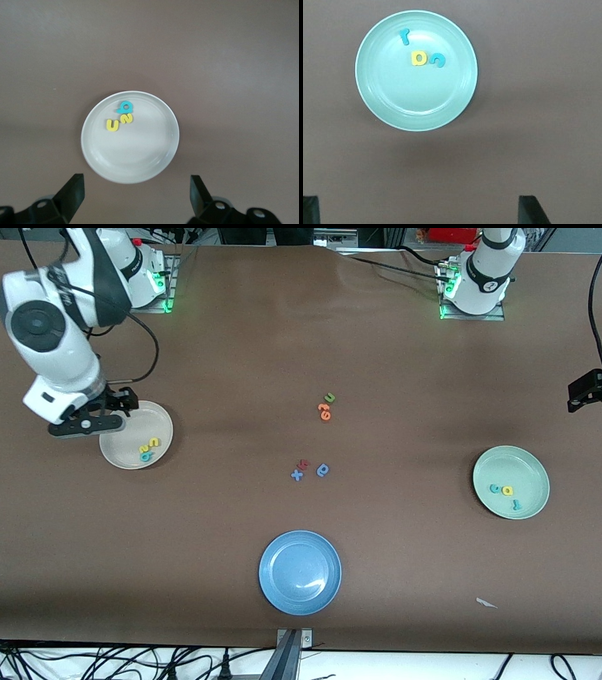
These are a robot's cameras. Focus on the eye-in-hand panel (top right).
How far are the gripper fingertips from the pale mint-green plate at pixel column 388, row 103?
41.3 centimetres

